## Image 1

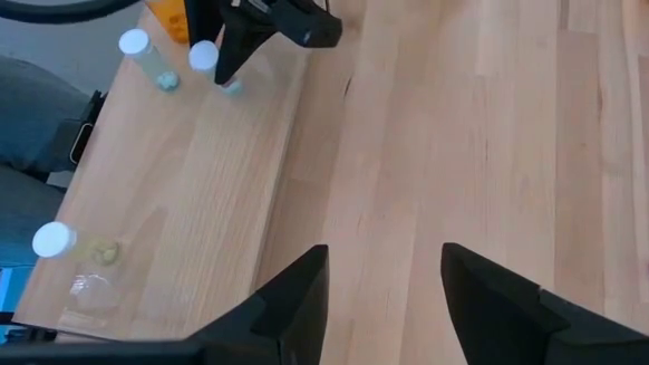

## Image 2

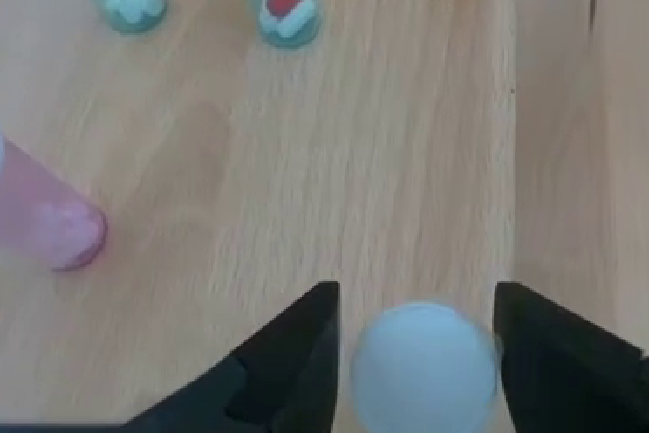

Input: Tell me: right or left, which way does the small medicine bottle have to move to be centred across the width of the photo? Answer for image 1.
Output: right
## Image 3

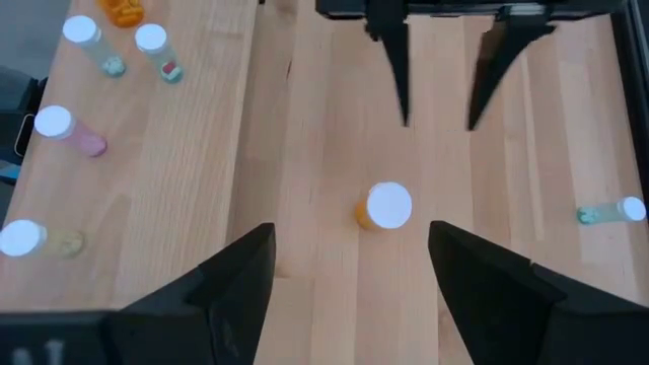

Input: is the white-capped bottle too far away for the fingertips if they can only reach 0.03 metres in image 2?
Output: No
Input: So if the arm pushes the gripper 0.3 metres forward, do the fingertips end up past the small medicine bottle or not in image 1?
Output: Yes
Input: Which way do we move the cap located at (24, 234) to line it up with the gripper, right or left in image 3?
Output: right
